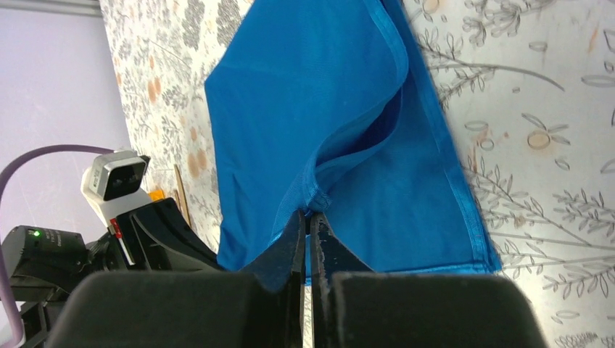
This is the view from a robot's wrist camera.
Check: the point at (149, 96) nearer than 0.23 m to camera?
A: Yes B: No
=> B
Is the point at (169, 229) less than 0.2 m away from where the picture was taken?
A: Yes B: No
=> B
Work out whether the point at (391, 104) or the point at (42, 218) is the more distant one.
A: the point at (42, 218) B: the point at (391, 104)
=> A
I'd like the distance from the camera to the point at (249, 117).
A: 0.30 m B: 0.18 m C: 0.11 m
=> A
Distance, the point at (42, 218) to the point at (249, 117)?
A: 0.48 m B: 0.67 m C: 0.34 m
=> B
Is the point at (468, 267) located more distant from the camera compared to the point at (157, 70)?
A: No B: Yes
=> A
